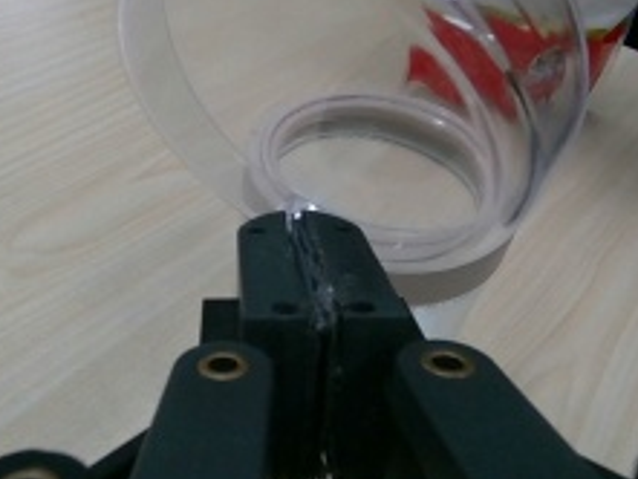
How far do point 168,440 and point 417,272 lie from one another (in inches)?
3.87

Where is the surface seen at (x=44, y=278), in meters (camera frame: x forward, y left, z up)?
(0.245, 0.112, -0.016)

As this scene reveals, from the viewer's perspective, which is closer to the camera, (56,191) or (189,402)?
(189,402)

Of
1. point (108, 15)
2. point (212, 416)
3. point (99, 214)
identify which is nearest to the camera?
point (212, 416)

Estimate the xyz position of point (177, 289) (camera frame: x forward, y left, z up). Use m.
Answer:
(0.254, 0.059, -0.021)

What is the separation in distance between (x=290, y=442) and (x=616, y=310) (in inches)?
9.68

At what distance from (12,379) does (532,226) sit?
0.246m

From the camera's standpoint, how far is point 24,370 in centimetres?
21.6

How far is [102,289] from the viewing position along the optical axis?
24.7 cm

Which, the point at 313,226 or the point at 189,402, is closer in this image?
the point at 189,402

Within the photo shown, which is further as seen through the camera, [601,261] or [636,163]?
[636,163]

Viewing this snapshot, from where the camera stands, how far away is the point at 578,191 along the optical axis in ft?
1.145

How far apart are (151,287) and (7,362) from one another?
6.2 centimetres

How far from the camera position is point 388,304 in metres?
0.085

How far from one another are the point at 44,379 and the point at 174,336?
5.0 cm

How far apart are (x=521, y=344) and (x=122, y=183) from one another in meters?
0.191

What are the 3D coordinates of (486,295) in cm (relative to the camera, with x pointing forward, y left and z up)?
(28.3, -7.2, -2.4)

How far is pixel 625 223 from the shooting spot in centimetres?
33.6

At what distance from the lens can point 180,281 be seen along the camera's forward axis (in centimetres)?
25.8

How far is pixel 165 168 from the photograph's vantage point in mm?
305

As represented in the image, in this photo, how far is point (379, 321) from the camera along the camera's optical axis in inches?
3.22

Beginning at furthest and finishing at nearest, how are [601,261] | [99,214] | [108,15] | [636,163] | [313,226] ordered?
[108,15]
[636,163]
[601,261]
[99,214]
[313,226]

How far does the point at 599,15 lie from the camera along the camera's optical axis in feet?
1.120
